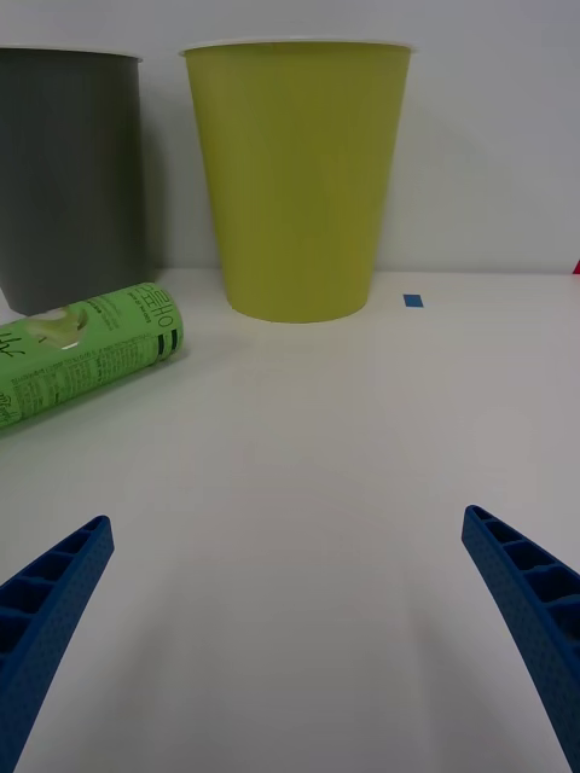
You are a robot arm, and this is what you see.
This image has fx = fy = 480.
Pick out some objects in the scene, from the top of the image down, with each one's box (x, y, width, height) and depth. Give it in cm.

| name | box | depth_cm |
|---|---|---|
| yellow bucket | [184, 40, 227, 282] | 37.3 |
| dark gray bucket | [0, 48, 147, 266] | 44.5 |
| green can | [0, 283, 184, 146] | 31.3 |

